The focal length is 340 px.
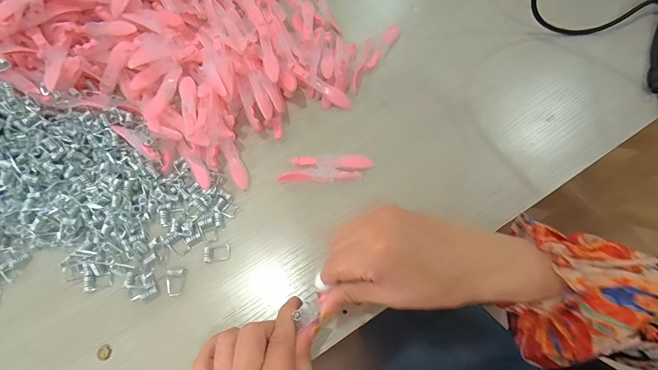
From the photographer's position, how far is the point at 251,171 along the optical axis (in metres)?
0.34

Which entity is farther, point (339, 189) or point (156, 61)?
point (156, 61)

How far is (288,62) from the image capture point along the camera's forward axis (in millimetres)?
367

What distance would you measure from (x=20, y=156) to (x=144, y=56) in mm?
153

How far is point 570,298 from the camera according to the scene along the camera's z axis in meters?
0.21

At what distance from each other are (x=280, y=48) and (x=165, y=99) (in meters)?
0.13

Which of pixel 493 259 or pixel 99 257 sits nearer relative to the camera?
pixel 493 259

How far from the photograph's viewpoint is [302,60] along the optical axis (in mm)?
372

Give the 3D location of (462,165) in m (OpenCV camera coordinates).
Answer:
(0.132, -0.019, 0.336)

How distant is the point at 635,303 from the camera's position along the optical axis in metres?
0.22

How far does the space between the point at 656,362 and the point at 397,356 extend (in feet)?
0.86

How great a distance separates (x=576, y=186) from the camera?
105.7cm

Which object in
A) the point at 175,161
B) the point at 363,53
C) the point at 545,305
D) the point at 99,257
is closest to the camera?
the point at 545,305

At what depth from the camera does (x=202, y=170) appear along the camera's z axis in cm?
32.1

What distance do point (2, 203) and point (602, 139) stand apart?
1.875 ft

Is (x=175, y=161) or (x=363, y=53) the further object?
(x=363, y=53)

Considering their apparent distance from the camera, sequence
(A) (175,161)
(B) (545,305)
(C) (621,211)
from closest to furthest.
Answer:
(B) (545,305)
(A) (175,161)
(C) (621,211)

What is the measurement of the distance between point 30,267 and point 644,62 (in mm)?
647

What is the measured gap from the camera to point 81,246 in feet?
1.02

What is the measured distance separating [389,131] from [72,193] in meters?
0.32

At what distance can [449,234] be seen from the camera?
238 millimetres

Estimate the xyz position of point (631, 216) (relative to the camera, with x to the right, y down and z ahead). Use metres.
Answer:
(0.910, 0.096, 1.022)

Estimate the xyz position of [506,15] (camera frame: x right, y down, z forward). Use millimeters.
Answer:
(210, -201, 403)
